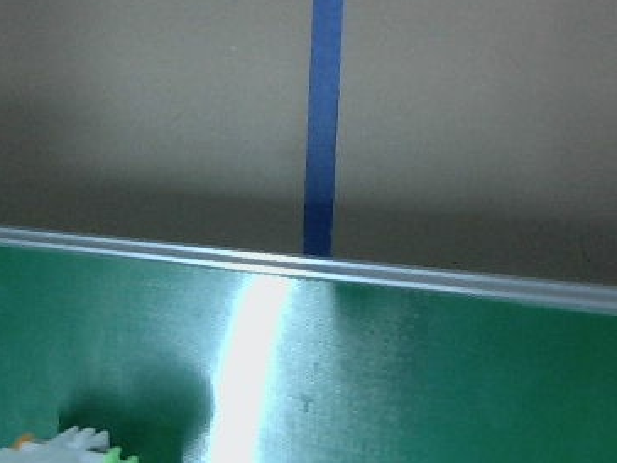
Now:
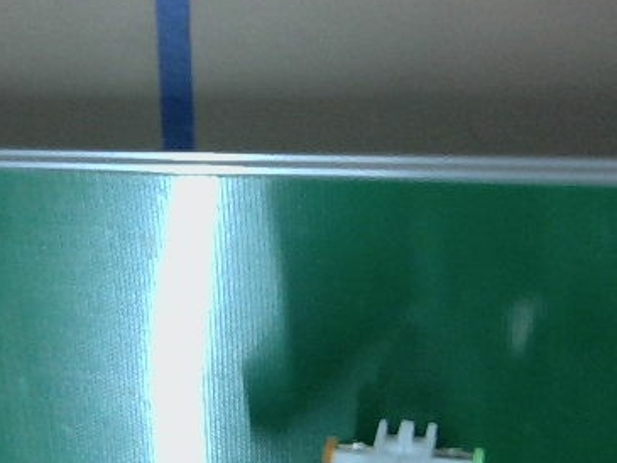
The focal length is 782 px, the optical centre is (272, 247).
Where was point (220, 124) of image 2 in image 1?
[354, 230]
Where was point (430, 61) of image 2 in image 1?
[549, 191]
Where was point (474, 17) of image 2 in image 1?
[591, 157]
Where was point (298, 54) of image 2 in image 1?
[430, 176]
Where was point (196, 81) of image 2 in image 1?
[336, 192]
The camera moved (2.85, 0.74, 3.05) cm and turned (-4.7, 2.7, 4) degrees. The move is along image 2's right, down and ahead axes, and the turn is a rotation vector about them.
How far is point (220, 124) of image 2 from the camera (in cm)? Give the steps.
In image 1: (354, 230)
Lens distortion: small
With the camera's turn undone = (354, 230) rotated by (4.7, -2.7, -4) degrees = (314, 161)
Disparity in x = 314 − 220 = 94 px
Pixels from centre = 314 − 272 = 42 px
Depth = (focal length × move right − pixels from centre × move ahead) ÷ disparity = (782 × 2.85 − 42 × 3.05) ÷ 94 = (2228.7 − 128.1) ÷ 94 = 2100.6 ÷ 94 = 22.3 cm
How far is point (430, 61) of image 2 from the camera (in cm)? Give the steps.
In image 1: (549, 191)
Lens distortion: small
With the camera's turn undone = (549, 191) rotated by (4.7, -2.7, -4) degrees = (504, 109)
Disparity in x = 504 − 430 = 74 px
Pixels from centre = 504 − 272 = 232 px
Depth = (focal length × move right − pixels from centre × move ahead) ÷ disparity = (782 × 2.85 − 232 × 3.05) ÷ 74 = (2228.7 − 707.6) ÷ 74 = 1521.1 ÷ 74 = 20.6 cm
